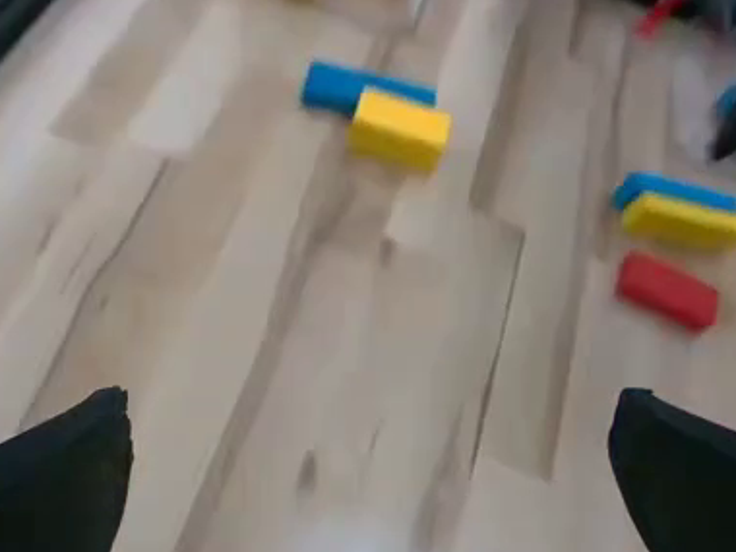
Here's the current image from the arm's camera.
- Which side of the red block at 655,285, right or left in the image, would need padding to protect it from a sideways knock against the blue block at 337,82?
- Left
- If the red block at 655,285 were moved to the other side of the yellow block at 398,130, which way would it travel in the picture, left or right?
- Left
